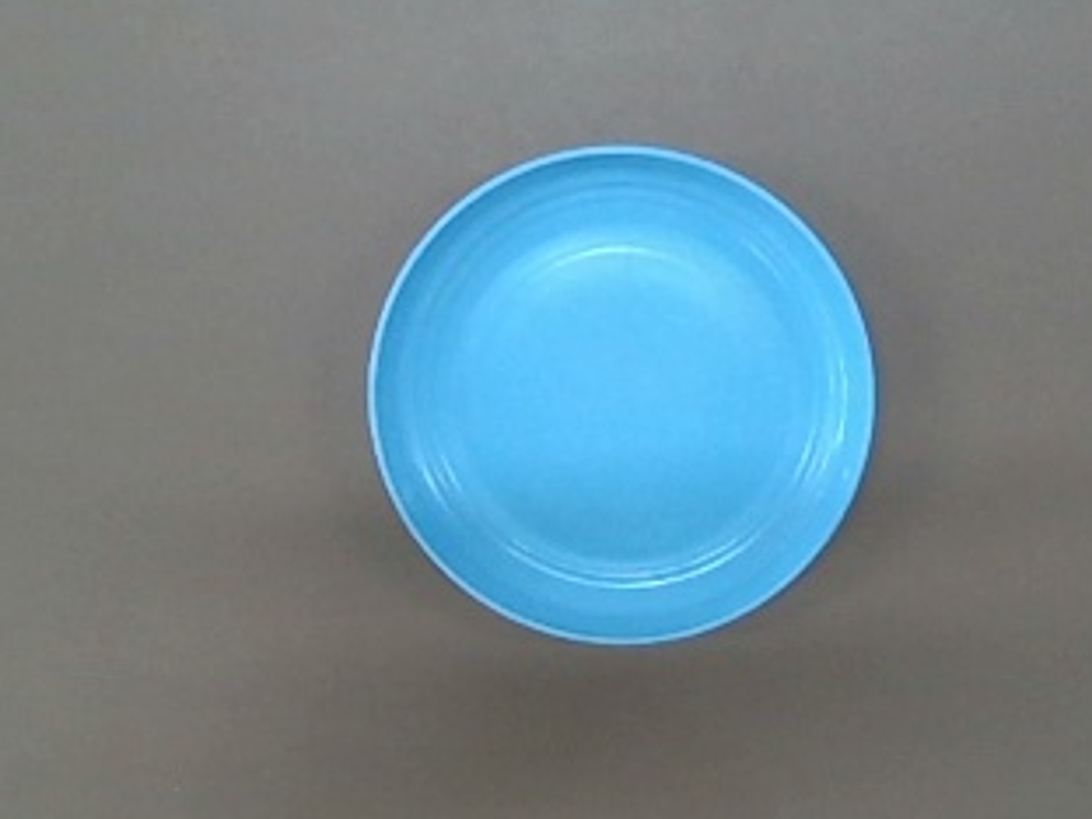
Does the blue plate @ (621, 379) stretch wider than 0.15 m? yep
